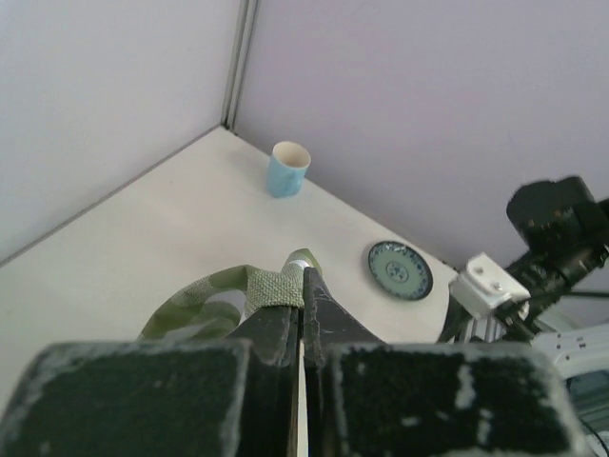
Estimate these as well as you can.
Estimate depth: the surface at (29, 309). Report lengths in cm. It's 53 centimeters away.
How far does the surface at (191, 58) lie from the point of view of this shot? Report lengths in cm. It's roughly 71 centimeters from the lens.
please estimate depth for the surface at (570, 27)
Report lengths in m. That's 0.57 meters.
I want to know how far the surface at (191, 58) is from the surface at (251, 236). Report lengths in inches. It's about 14 inches.
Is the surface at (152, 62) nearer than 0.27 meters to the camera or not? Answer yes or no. No.
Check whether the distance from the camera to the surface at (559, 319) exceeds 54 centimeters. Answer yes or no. Yes.
